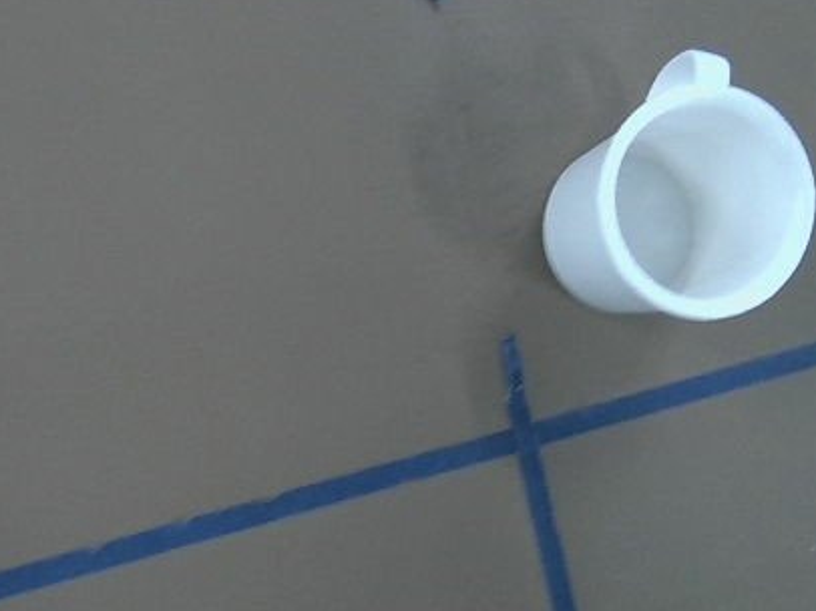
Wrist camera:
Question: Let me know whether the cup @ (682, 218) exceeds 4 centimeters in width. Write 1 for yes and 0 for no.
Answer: 1

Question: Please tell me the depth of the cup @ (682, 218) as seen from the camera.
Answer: 37.9 centimeters

